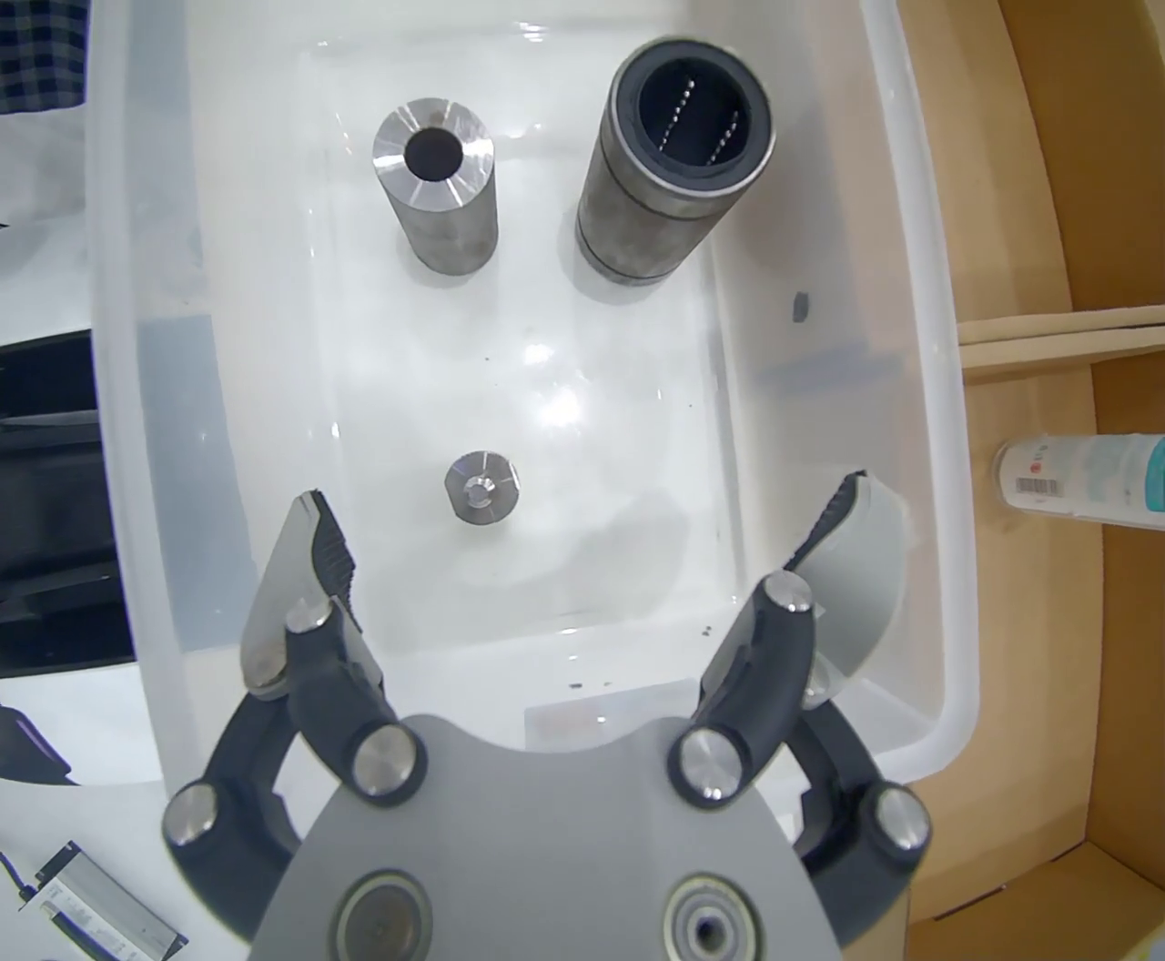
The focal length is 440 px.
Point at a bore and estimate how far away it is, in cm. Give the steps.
Pixel: (433, 155)
Endpoints: (404, 154), (462, 154)
Apparent size = 462 - 404 = 58 px
Physical size ~ 1.8 cm
Depth = focal length * physical size / apparent size = 440 * 1.8 / 58 = 13.7 cm
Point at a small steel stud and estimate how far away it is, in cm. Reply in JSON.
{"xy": [483, 487], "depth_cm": 13.8}
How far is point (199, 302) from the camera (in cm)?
17.1
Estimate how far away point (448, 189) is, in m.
0.134
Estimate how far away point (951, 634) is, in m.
0.108
